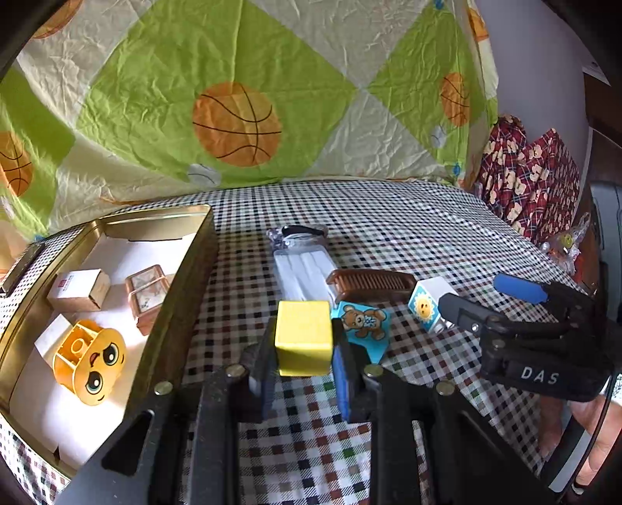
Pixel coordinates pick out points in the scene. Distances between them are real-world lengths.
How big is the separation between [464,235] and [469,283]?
14.3cm

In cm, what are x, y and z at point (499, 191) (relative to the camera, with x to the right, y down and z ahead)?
(64.2, -24.5, 55.4)

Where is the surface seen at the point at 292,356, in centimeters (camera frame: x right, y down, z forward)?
(-0.5, 3.9, 9.7)

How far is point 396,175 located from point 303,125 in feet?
0.852

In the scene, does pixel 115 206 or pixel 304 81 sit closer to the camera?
pixel 304 81

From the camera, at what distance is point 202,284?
0.207 metres

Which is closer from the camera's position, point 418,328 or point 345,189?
point 418,328

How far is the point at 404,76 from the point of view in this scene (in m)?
0.357

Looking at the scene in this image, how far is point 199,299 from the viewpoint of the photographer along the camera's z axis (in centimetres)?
19.7

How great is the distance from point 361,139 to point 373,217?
0.654 ft

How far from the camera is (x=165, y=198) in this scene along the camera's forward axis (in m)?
0.394

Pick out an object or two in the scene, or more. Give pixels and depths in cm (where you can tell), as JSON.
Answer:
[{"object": "gold tin tray", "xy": [183, 272], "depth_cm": 16.3}, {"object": "yellow block", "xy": [304, 337], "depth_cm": 9.9}, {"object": "checkered tablecloth", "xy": [389, 233], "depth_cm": 31.7}, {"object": "brown comb", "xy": [369, 282], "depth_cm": 18.8}, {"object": "clear plastic case", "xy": [301, 272]}, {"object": "small white box", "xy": [78, 289]}]

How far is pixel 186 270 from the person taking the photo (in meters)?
0.168

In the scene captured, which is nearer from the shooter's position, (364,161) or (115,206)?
(115,206)

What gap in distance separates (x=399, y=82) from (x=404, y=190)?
0.249 meters

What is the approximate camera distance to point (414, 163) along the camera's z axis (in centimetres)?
49.9

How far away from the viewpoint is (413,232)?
324 mm

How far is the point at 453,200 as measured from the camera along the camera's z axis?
18.02 inches
